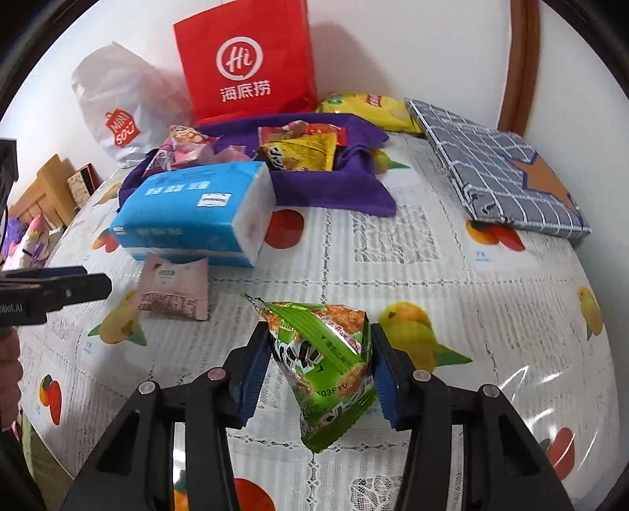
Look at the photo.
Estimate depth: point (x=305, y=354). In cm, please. 8.6 cm
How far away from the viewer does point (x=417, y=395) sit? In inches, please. 2.7 in
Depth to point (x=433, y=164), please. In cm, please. 29.3 cm
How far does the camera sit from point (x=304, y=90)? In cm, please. 31.2 cm
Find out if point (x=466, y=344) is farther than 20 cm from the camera No
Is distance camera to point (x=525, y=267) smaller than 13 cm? No
